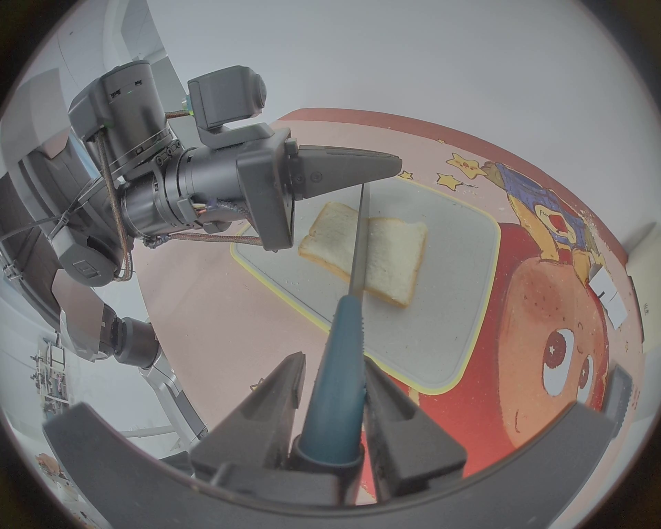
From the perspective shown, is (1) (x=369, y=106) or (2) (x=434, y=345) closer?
(2) (x=434, y=345)

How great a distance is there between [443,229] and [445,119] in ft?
1.058

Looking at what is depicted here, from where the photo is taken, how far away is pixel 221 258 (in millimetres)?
192

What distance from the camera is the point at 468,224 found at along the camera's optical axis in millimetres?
161

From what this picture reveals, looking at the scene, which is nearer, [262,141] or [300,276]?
[262,141]

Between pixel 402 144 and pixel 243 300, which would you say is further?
pixel 402 144

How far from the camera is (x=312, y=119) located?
0.368 metres

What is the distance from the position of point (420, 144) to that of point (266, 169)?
0.311 m

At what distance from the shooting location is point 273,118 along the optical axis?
1.733 feet

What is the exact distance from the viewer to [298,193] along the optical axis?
104 mm

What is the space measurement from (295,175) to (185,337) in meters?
0.194

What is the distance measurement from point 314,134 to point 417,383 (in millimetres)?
420

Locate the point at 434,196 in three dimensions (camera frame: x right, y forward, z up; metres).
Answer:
(0.123, 0.185, 0.081)

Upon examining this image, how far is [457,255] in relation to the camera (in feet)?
0.480

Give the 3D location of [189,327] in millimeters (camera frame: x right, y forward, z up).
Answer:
(-151, 155, -67)

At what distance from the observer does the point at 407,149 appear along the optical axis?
0.245 m

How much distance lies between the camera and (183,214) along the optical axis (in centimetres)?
8.2

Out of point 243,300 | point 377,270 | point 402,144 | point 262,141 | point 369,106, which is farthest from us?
point 369,106

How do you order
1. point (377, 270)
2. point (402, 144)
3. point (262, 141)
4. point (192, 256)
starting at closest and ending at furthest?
point (262, 141) → point (377, 270) → point (192, 256) → point (402, 144)

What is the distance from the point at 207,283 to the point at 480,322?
270 mm

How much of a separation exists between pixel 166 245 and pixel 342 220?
0.943 ft

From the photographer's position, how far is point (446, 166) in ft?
0.705

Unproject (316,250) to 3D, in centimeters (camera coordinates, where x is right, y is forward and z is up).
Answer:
(-1.2, 15.5, 1.3)
